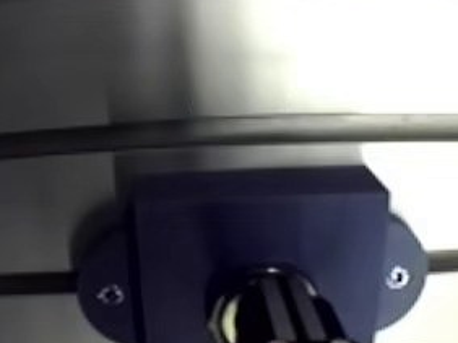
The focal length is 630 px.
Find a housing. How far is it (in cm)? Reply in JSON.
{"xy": [252, 221], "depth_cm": 17.6}
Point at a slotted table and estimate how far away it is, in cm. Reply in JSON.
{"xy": [298, 52], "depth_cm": 18.0}
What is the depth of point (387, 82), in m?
0.18
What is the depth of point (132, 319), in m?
0.21
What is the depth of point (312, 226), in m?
0.18
